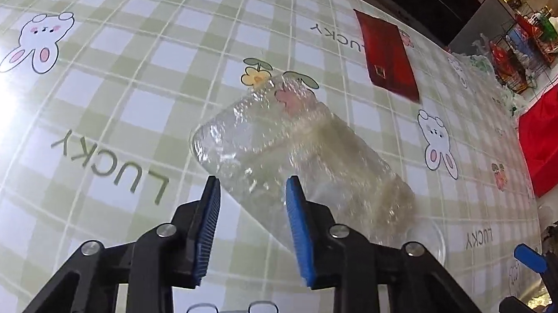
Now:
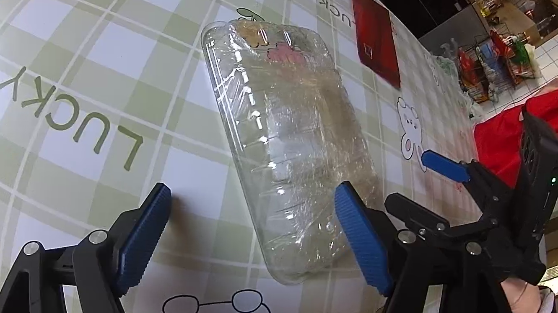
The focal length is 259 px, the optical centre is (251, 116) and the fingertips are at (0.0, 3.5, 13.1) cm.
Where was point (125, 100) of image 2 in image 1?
[153, 150]
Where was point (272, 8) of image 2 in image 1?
[277, 52]
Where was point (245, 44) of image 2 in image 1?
[252, 92]
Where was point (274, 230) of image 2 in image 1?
[287, 249]
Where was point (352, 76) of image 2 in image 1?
[363, 100]
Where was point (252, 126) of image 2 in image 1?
[260, 165]
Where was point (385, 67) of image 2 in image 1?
[400, 83]
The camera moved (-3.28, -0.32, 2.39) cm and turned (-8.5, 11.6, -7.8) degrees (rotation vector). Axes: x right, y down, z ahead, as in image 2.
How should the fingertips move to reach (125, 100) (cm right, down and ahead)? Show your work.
In image 1: (153, 150)
Lens distortion: too large to triangulate
Estimated depth ≈ 12.9 cm
Right of the camera ≈ -6.9 cm
Down from the camera ≈ -0.9 cm
From the fingertips = (right, down, depth) - fingertips = (-6.9, -0.9, 12.9) - (0.0, 3.5, 13.1) = (-6.9, -4.4, -0.2) cm
Between the fingers? no
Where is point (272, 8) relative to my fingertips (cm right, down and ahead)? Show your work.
In image 1: (277, 52)
Lens distortion: small
Without the rotation = (277, 52) rotated by (8.5, -11.6, 7.8) degrees = (236, 10)
Disparity in x = 236 - 272 = -36 px
Pixels from centre = 236 - 251 = -15 px
Depth = (focal length · move right - pixels from centre · move ahead) / disparity = (259 · (-3.28) - (-15) · 2.39) / (-36) = (-849.52 - (-35.85)) / (-36) = -813.67 / (-36) = 22.6 cm
Right of the camera ≈ 2.0 cm
Down from the camera ≈ -10.1 cm
From the fingertips = (right, down, depth) - fingertips = (2.0, -10.1, 22.6) - (0.0, 3.5, 13.1) = (2.0, -13.6, 9.5) cm
Between the fingers? no
